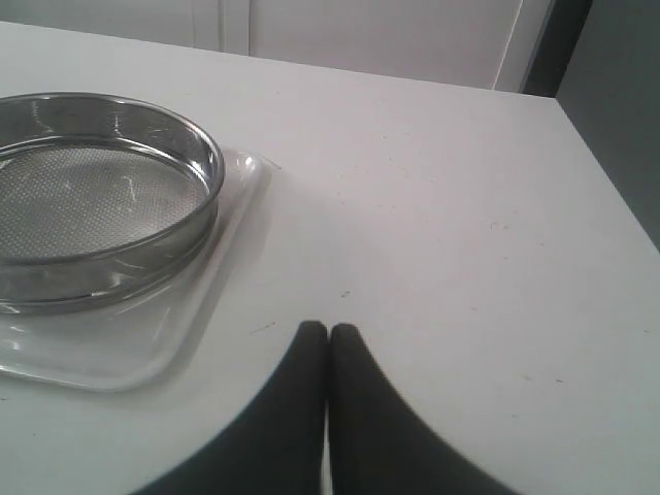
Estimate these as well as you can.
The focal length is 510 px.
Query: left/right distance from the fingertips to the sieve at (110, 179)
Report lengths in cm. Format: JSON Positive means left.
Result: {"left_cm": 17.0}
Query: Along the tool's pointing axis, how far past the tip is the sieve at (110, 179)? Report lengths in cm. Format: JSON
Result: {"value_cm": 29.6}
